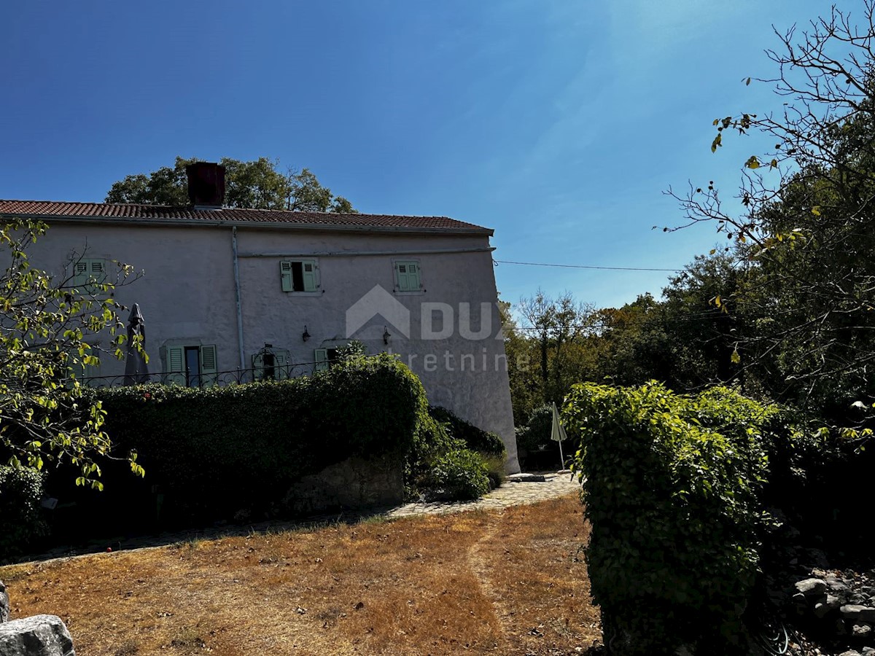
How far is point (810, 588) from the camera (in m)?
6.012
